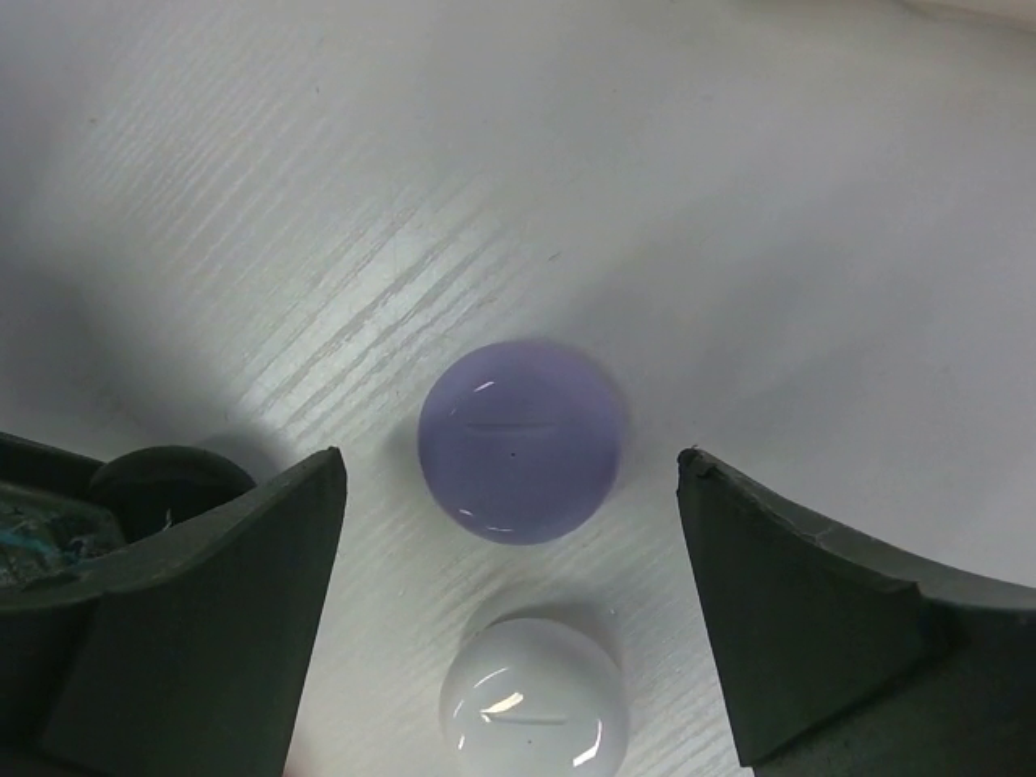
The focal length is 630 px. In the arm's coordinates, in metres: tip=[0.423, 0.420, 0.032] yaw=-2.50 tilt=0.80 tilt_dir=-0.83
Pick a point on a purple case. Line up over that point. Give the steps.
Purple case: pixel (522, 437)
Where the gripper would land: (510, 461)
Offset right in the image ≈ 0.003 m
Offset up in the image ≈ 0.008 m
Image right, in the arm's axes = (cos(yaw), sin(yaw)) = (cos(-2.50), sin(-2.50)) = (-0.801, -0.598)
Image up, in the arm's axes = (-sin(yaw), cos(yaw)) = (0.598, -0.801)
Move = offset right × image right + offset up × image up = 0.003 × (-0.801, -0.598) + 0.008 × (0.598, -0.801) = (0.002, -0.008) m
Target = tip + move = (0.423, 0.420) + (0.002, -0.008) = (0.425, 0.412) m
Length of the move = √(0.002² + (-0.008)²) = 0.008 m
Lined up already (within 0.02 m)? 0.008 < 0.02, so yes
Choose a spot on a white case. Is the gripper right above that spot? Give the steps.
White case: pixel (534, 721)
Where the gripper would land: (510, 461)
Offset right in the image ≈ 0.006 m
Offset up in the image ≈ -0.064 m
Image right, in the arm's axes = (cos(yaw), sin(yaw)) = (cos(-2.50), sin(-2.50)) = (-0.801, -0.598)
Image up, in the arm's axes = (-sin(yaw), cos(yaw)) = (0.598, -0.801)
Move = offset right × image right + offset up × image up = 0.006 × (-0.801, -0.598) + (-0.064) × (0.598, -0.801) = (-0.043, 0.048) m
Target = tip + move = (0.423, 0.420) + (-0.043, 0.048) = (0.380, 0.468) m
Length of the move = √((-0.043)² + 0.048²) = 0.064 m
Lined up (within 0.02 m)? 0.064 ≥ 0.02, so no
